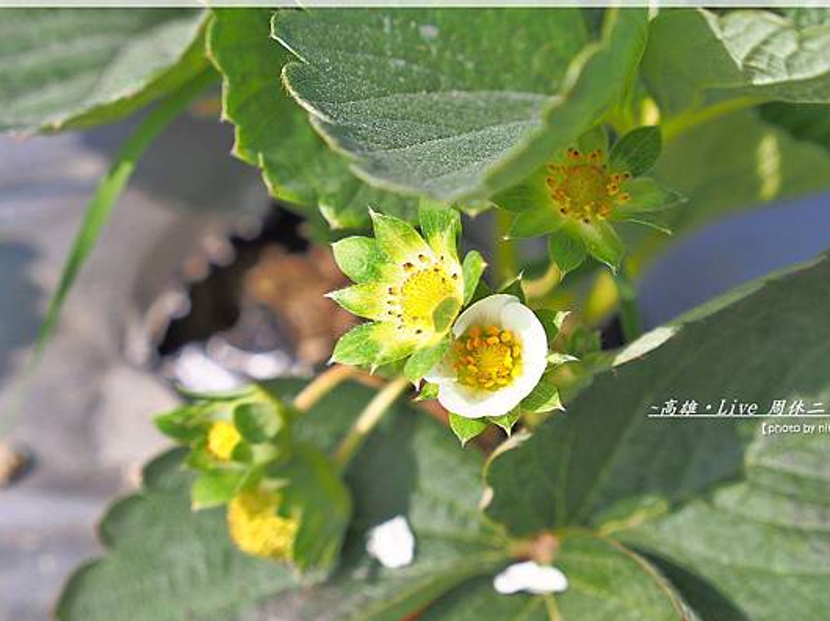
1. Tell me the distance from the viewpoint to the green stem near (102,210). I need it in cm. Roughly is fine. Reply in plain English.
Around 29 cm.
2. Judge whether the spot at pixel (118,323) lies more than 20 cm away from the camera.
yes
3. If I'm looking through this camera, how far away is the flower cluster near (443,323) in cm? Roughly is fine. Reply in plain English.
Somewhere near 22 cm.
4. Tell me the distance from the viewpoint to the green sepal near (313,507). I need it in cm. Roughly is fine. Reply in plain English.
The green sepal near (313,507) sits about 27 cm away.
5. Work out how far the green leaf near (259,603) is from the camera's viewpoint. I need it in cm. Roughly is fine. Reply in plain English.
The camera is 28 cm from the green leaf near (259,603).
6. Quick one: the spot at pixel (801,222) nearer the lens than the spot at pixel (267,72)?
no
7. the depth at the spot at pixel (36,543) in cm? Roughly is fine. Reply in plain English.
It's 37 cm away.
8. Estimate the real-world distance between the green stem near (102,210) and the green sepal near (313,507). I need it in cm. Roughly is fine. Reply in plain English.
Around 7 cm.
